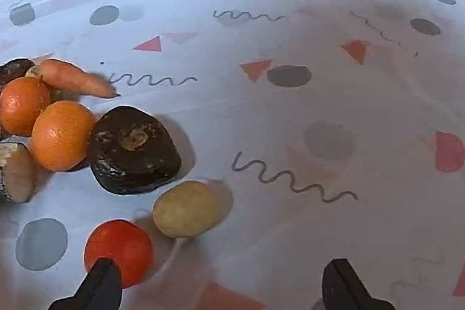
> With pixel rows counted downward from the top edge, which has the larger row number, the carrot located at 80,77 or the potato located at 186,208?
The potato.
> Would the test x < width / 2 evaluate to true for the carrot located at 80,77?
Yes.
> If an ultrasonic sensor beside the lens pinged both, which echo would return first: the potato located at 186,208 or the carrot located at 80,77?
The potato.
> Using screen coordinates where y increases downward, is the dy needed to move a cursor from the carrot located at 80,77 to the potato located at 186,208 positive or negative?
Positive.
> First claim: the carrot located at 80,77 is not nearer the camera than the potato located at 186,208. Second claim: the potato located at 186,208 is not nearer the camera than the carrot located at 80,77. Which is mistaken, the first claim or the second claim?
The second claim.
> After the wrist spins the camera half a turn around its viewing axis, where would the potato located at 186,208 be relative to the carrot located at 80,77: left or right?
Left.
